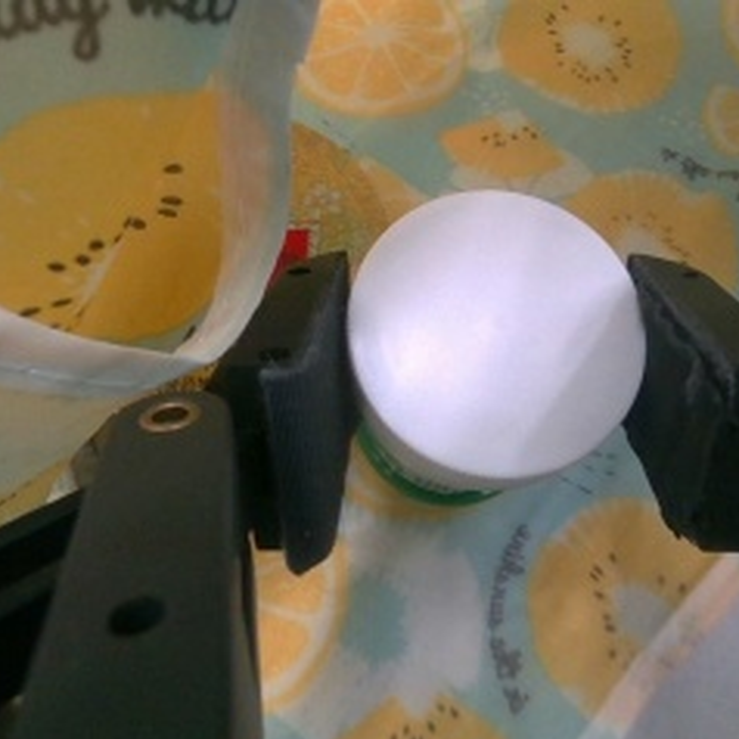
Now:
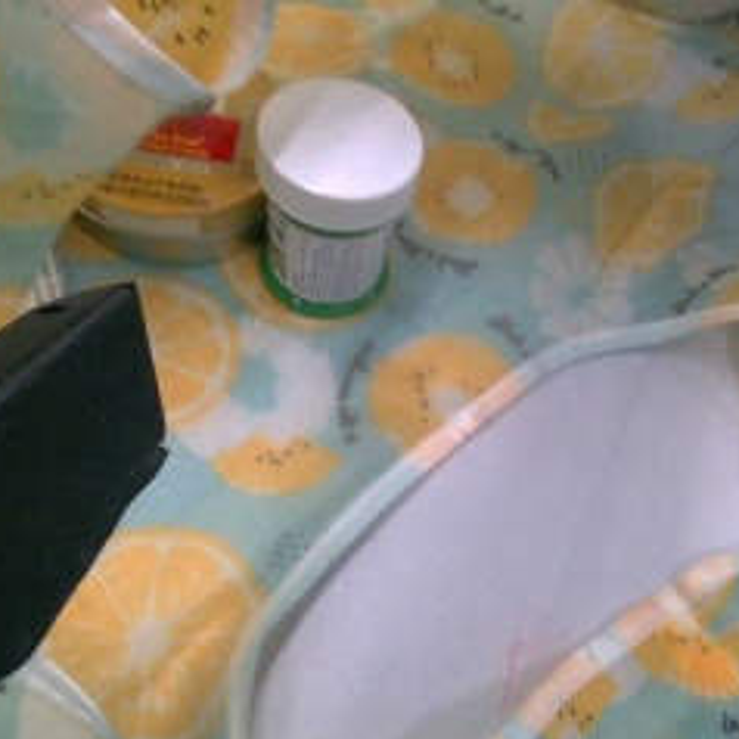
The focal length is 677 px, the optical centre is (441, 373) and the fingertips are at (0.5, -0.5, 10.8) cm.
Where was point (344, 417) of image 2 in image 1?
[500, 658]
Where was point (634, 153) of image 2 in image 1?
out of view
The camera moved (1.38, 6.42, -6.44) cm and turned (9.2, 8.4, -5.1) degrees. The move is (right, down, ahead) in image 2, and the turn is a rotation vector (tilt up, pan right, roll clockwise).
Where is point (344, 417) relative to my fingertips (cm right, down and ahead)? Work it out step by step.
Match in image 1: (500, 658)
Lens distortion: small
Corrected for the turn = (500, 658) rotated by (-9.2, -8.4, 5.1) degrees = (368, 797)
Shift in y = 797 - 417 = 380 px
Pixels from centre = 797 - 373 = 424 px
Depth = (focal length * move down - pixels from centre * move ahead) / shift = (677 * 6.42 - 424 * (-6.44)) / 380 = (4346.34 - (-2730.56)) / 380 = 7076.9 / 380 = 18.6 cm
Right of the camera = (x - centre x) * depth / focal length = (344 - 441) * 18.6 / 677 = -2.7 cm
Down from the camera = (y - centre y) * depth / focal length = (417 - 373) * 18.6 / 677 = 1.2 cm
Offset = (right, down, depth) - fingertips = (-2.7, 1.2, 18.6) - (0.5, -0.5, 10.8) = (-3.2, 1.7, 7.8) cm
Between the fingers? no
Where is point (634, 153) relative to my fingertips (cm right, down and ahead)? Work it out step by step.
Match in image 1: out of view, so can't triangulate
Depth ~ 24.2 cm
Right of the camera = (x - centre x) * depth / focal length = (634 - 441) * 24.2 / 677 = 6.9 cm
Down from the camera = (y - centre y) * depth / focal length = (153 - 373) * 24.2 / 677 = -7.9 cm
Offset = (right, down, depth) - fingertips = (6.9, -7.9, 24.2) - (0.5, -0.5, 10.8) = (6.4, -7.4, 13.4) cm
Between the fingers? no
